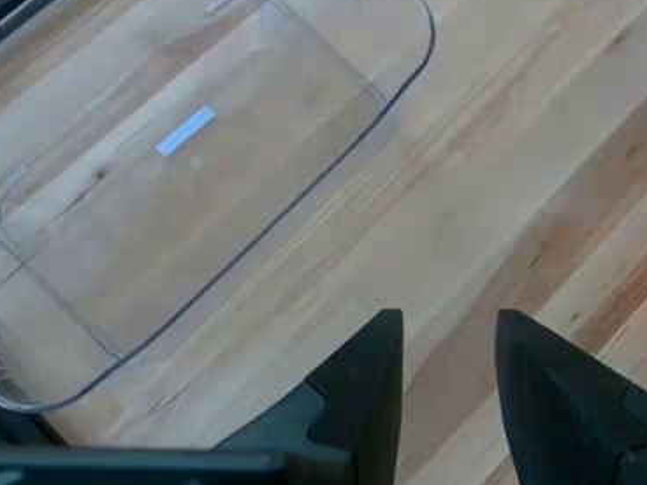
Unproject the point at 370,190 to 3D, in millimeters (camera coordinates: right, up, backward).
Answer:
(30, 33, -359)

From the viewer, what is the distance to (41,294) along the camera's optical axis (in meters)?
0.362

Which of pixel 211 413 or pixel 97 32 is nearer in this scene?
pixel 211 413

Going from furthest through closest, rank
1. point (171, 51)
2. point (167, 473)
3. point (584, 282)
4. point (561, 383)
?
point (171, 51)
point (584, 282)
point (561, 383)
point (167, 473)

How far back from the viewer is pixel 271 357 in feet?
1.135

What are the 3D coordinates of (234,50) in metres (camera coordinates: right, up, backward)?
(-0.056, 0.126, -0.381)

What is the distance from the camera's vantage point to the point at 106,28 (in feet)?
1.278

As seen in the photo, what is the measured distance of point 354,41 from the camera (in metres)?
0.377

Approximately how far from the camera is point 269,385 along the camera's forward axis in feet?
1.126

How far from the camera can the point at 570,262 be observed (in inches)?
13.49

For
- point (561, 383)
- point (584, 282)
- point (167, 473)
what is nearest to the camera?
point (167, 473)

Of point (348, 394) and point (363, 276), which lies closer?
point (348, 394)

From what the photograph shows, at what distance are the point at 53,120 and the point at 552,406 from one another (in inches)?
14.89

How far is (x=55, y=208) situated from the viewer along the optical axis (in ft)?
1.215

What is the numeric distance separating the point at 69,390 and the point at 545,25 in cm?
37.9

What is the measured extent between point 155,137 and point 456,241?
20.0cm

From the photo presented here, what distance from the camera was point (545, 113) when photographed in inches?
14.19

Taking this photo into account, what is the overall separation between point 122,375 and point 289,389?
9.7 cm

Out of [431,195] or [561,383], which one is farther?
[431,195]

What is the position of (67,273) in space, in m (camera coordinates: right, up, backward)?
(-0.150, -0.018, -0.363)

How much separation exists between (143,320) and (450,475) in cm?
20.3

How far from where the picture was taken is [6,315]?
36.1 cm

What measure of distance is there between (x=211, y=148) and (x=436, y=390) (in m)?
0.205
